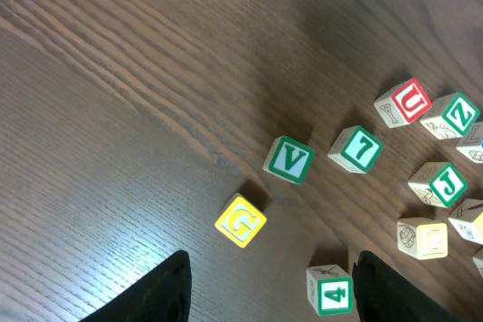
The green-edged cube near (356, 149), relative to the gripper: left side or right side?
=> It's right for the green-edged cube near (356, 149).
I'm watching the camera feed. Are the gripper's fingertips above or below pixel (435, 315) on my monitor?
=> In the photo, the gripper's fingertips are above pixel (435, 315).
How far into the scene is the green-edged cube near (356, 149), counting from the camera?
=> Around 0.244 meters.
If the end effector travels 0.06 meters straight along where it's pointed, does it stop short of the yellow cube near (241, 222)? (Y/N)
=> Y
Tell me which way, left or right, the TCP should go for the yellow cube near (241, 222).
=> Confirmed: left.
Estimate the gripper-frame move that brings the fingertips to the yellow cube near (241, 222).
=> Move the gripper 0.022 meters to the left, 0.069 meters down and 0.115 meters forward.
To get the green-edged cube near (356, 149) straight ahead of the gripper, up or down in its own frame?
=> The gripper should go down.
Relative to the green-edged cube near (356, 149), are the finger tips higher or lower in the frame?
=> The finger tips are lower in the frame.
